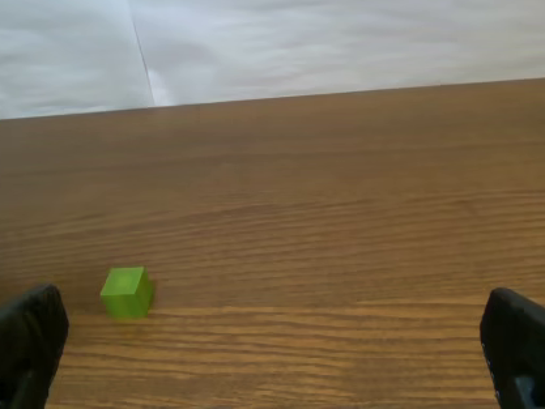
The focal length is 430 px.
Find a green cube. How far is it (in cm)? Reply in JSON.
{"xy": [127, 292], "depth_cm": 30.4}
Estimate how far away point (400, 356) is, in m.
0.269
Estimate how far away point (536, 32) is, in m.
0.570
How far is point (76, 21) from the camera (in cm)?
59.1
